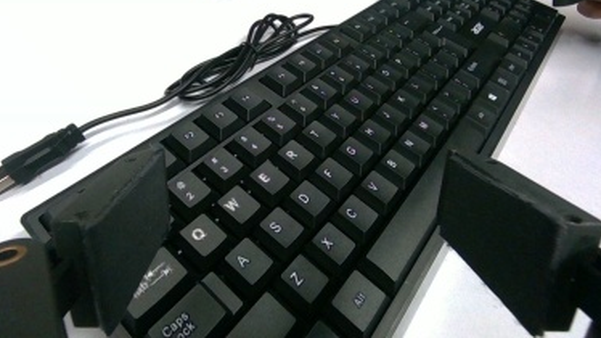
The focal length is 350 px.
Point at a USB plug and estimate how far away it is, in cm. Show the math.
Position in the image: (36, 158)
Endpoints: (23, 149), (38, 174)
Size in the image = sqrt((38 - 23)^2 + (174 - 149)^2) = 29 px
Physical size ≈ 1.3 cm
Depth = focal length * physical size / size in the image = 350 * 1.3 / 29 = 15.7 cm
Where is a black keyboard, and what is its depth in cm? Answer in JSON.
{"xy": [298, 253], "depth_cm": 13.8}
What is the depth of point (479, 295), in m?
0.15
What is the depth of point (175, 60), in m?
0.23
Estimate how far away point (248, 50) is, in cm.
23.1
